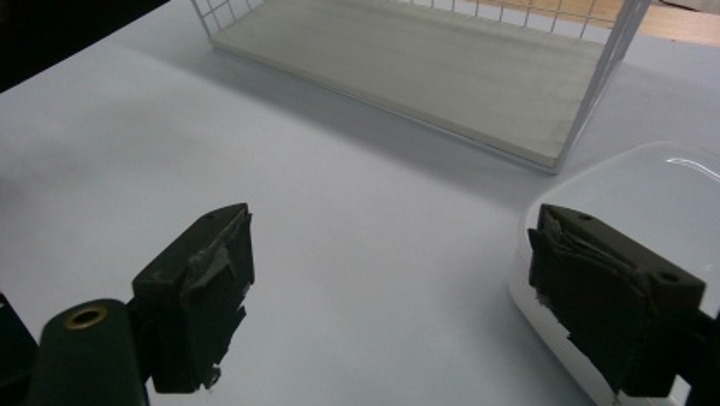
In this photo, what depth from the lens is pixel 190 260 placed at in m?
0.07

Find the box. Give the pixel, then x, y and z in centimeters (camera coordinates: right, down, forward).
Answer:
[650, 205], at (19.1, 0.2, 24.5)

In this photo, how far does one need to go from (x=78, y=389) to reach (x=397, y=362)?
0.18m

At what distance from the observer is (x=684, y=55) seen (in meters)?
0.32

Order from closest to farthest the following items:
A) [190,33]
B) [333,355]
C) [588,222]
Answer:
[588,222] → [333,355] → [190,33]

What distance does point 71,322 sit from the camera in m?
0.06

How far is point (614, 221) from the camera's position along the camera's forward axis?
241 millimetres

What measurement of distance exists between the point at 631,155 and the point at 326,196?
22.4 cm

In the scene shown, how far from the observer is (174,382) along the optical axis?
2.69 inches

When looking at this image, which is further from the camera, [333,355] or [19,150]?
[19,150]

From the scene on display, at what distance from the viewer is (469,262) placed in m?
0.24

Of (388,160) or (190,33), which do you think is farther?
(190,33)

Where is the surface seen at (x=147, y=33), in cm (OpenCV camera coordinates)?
(-27.7, -22.1, 48.4)

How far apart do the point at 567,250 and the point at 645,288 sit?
0.061 feet

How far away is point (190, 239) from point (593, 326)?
8.5 centimetres

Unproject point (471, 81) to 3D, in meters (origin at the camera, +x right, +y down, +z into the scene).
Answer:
(0.096, -0.105, 0.323)

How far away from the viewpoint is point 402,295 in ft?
0.76

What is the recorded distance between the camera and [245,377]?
21.4cm
